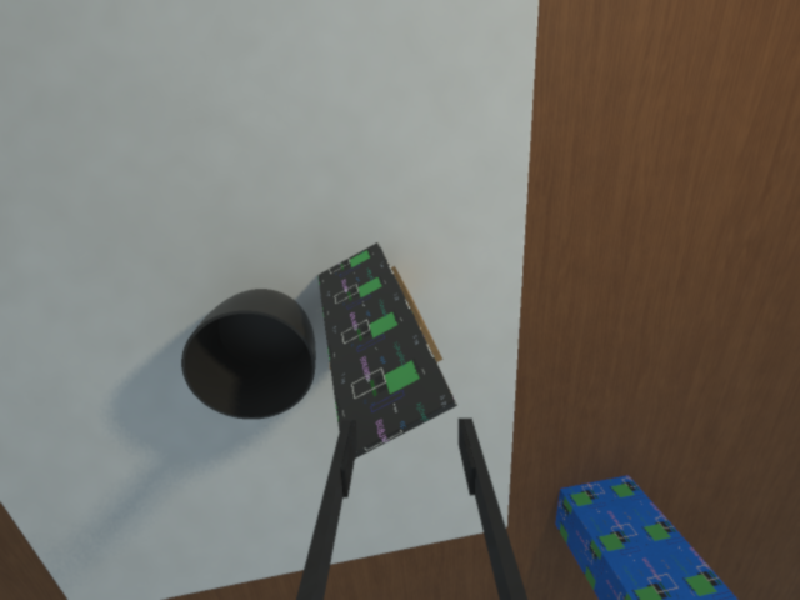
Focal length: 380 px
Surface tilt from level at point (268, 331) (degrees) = 0°
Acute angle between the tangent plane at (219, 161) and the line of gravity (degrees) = 90°
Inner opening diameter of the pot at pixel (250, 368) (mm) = 100 mm
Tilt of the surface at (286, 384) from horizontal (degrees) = 84°
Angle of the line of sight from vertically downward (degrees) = 24°
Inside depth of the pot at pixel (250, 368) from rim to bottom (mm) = 68 mm
